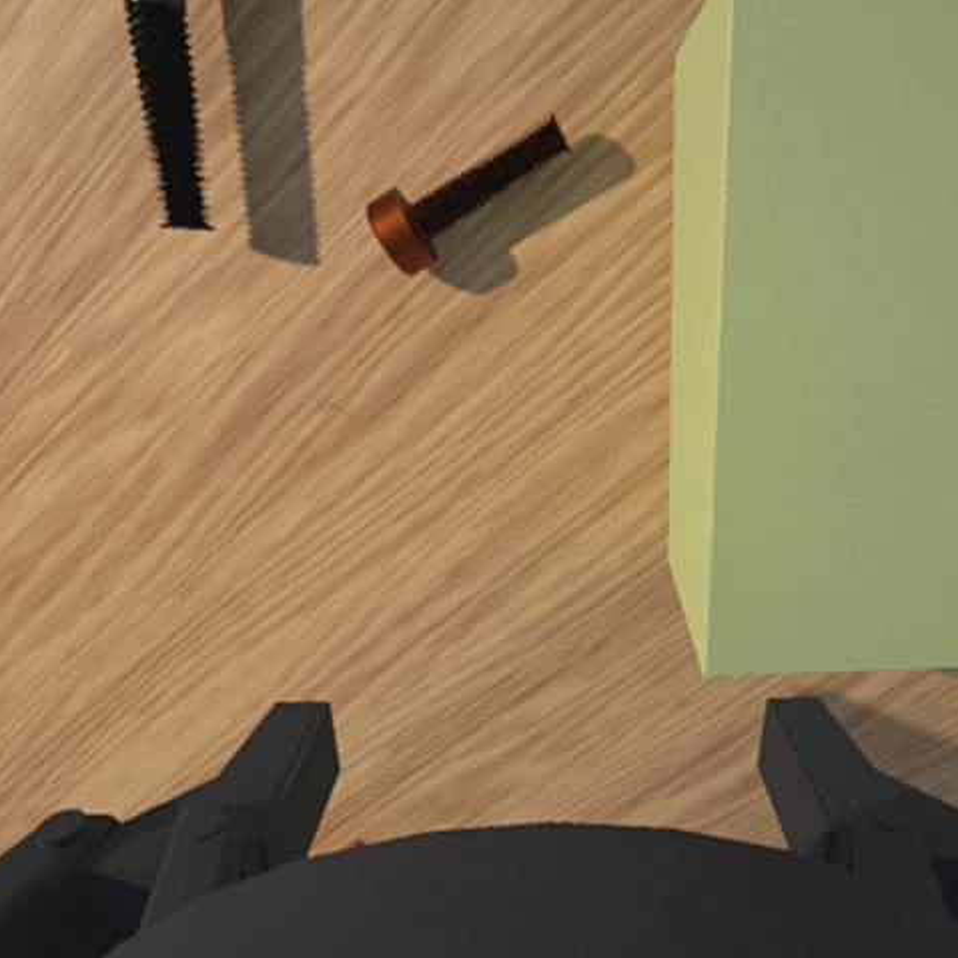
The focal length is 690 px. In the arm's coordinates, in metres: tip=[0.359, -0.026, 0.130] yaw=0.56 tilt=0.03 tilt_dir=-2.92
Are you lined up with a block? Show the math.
Block: pixel (904, 311)
Spot straight below the gripper: (559, 541)
Error right in the image ≈ 0.051 m
Error up in the image ≈ 0.059 m
Image right, in the arm's axes = (cos(yaw), sin(yaw)) = (cos(0.56), sin(0.56)) = (0.847, 0.531)
Image up, in the arm's axes = (-sin(yaw), cos(yaw)) = (-0.531, 0.847)
Move = error right × image right + error up × image up = 0.051 × (0.847, 0.531) + 0.059 × (-0.531, 0.847) = (0.012, 0.077) m
New position = tip + move = (0.359, -0.026) + (0.012, 0.077) = (0.371, 0.051) m
Distance to move = √(0.012² + 0.077²) = 0.078 m
Lined up (within 0.02 m)? 0.078 ≥ 0.02, so no
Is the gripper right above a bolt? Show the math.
Bolt: pixel (457, 197)
Spot straight below the gripper: (559, 541)
Error right in the image ≈ -0.019 m
Error up in the image ≈ 0.075 m
Image right, in the arm's axes = (cos(yaw), sin(yaw)) = (cos(0.56), sin(0.56)) = (0.847, 0.531)
Image up, in the arm's axes = (-sin(yaw), cos(yaw)) = (-0.531, 0.847)
Move = error right × image right + error up × image up = -0.019 × (0.847, 0.531) + 0.075 × (-0.531, 0.847) = (-0.056, 0.053) m
New position = tip + move = (0.359, -0.026) + (-0.056, 0.053) = (0.303, 0.027) m
Distance to move = √((-0.056)² + 0.053²) = 0.077 m
Lined up (within 0.02 m)? 0.077 ≥ 0.02, so no
